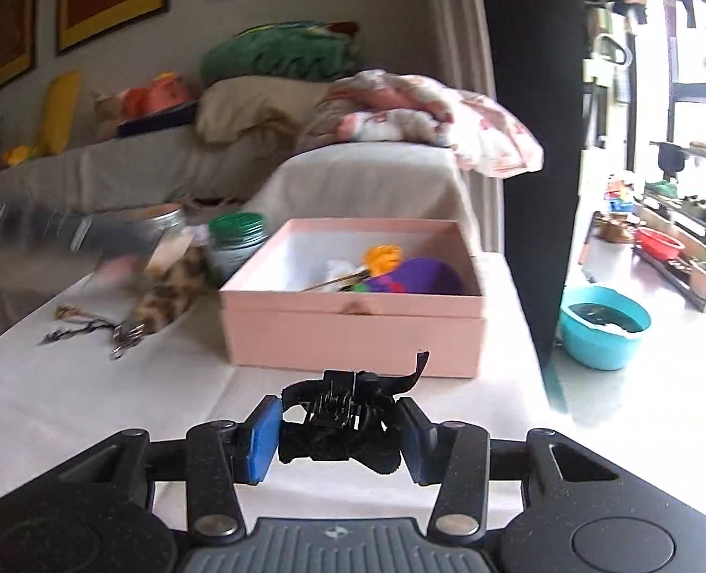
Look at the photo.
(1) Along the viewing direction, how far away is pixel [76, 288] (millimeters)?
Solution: 490
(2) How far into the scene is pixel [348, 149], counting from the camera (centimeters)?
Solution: 60
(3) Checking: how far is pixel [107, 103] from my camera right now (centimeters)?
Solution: 128
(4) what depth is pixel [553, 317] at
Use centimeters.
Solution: 116
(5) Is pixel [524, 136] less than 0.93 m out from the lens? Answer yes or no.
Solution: Yes
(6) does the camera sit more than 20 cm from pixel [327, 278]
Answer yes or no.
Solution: Yes
